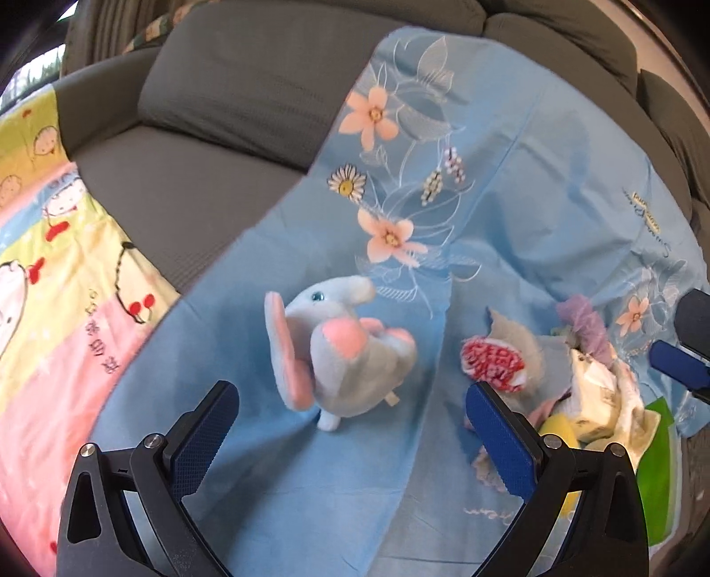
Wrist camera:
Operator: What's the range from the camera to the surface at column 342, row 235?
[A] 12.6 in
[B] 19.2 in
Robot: [A]
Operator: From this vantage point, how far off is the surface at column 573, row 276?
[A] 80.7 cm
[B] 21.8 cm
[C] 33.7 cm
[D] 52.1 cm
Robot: [C]
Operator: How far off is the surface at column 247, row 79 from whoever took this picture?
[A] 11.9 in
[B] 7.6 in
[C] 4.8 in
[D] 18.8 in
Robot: [A]
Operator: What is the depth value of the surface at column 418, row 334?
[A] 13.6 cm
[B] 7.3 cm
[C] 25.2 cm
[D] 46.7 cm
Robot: [C]
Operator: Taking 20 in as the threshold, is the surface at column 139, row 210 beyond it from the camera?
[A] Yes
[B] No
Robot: [B]
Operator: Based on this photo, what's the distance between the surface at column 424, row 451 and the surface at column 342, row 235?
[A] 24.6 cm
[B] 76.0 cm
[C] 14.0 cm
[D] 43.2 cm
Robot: [A]
